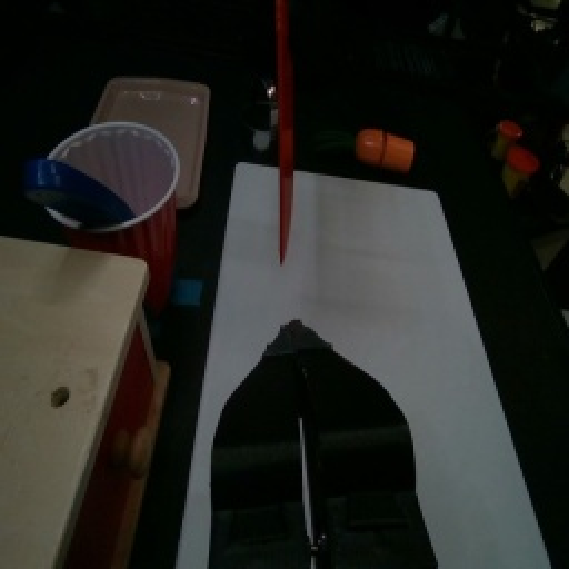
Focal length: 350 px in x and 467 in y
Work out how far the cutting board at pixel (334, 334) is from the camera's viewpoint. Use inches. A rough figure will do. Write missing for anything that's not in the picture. Somewhere near 13 inches.
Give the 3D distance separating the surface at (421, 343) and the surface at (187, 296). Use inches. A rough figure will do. Straight line: 9 inches.
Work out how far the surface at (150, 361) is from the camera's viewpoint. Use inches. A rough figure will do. I'd estimate 10 inches.
